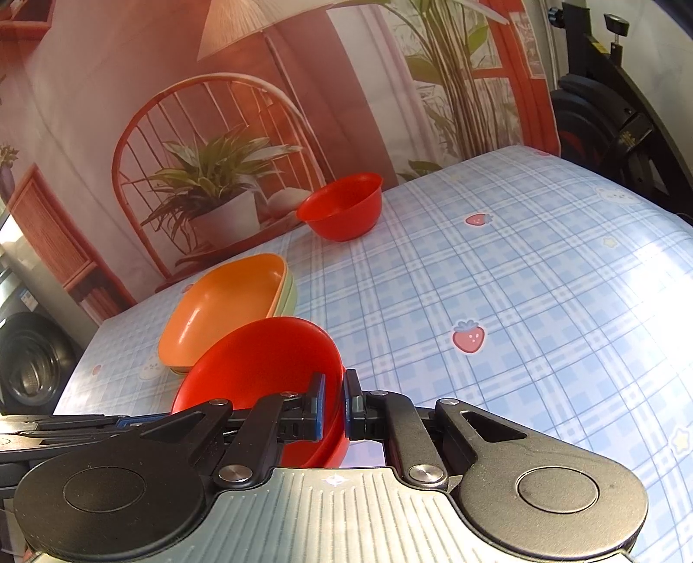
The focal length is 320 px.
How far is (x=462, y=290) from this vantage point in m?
0.27

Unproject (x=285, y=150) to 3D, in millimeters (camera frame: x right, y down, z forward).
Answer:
(-86, -280, 551)

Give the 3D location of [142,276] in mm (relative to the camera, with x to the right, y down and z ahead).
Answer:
(-455, -60, 684)

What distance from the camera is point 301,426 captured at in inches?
3.56

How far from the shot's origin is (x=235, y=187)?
581 mm

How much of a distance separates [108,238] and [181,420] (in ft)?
2.39

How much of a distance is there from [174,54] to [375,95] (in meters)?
0.38

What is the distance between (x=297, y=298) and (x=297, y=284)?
0.03 metres

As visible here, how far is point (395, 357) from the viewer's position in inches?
9.87

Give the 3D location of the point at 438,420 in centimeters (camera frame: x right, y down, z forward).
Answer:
(3.0, 3.4, 8.5)

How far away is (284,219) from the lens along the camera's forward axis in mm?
638

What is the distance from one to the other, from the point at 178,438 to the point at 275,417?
0.092ft

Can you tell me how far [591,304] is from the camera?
19.6cm

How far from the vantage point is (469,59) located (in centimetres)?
43.9

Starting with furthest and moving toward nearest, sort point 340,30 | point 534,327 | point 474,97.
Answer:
point 474,97 → point 340,30 → point 534,327

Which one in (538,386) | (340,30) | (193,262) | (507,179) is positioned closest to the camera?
(538,386)

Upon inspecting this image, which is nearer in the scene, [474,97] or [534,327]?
[534,327]

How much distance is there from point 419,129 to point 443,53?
16.6 centimetres

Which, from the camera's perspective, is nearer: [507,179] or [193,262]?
[507,179]

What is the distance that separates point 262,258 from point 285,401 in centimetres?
28.2

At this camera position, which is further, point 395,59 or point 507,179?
point 395,59

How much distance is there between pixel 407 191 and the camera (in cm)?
46.0

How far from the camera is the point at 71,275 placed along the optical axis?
64.3 centimetres
